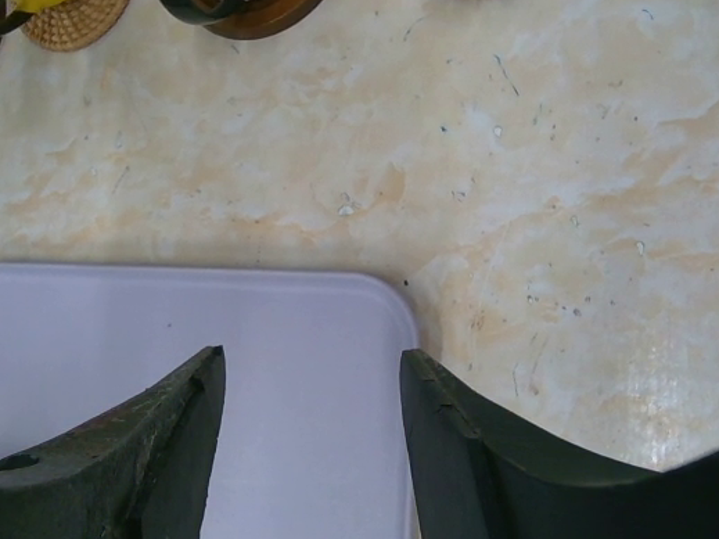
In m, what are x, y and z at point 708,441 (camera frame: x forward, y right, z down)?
(0.232, 0.146, 0.072)

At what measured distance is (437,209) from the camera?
0.894 ft

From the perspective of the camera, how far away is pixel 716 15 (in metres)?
0.252

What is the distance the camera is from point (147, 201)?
31.6 centimetres

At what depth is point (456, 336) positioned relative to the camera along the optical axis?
0.863ft

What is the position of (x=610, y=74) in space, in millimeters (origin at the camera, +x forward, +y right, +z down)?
(260, 116, -90)

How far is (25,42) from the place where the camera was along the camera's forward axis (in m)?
0.355

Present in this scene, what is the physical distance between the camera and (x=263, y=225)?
29.5cm

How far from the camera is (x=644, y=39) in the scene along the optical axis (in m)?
0.258

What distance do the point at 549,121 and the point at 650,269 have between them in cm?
8.2

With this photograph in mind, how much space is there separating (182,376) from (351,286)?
16.1 centimetres

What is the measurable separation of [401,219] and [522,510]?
22.0 centimetres

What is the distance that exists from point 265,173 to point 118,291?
112 mm

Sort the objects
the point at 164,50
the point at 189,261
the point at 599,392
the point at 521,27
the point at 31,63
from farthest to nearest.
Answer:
1. the point at 31,63
2. the point at 164,50
3. the point at 189,261
4. the point at 521,27
5. the point at 599,392

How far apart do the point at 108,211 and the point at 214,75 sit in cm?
10.3

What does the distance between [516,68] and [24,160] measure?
0.306 metres

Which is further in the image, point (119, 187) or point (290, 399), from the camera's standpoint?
point (119, 187)

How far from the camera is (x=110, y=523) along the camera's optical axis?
0.067m

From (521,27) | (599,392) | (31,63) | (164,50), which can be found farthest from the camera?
(31,63)

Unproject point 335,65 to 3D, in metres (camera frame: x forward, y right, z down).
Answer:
(0.295, -0.013, -0.110)

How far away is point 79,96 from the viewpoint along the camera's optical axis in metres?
0.338

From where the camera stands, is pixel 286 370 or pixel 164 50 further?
pixel 164 50

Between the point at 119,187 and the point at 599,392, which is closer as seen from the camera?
the point at 599,392
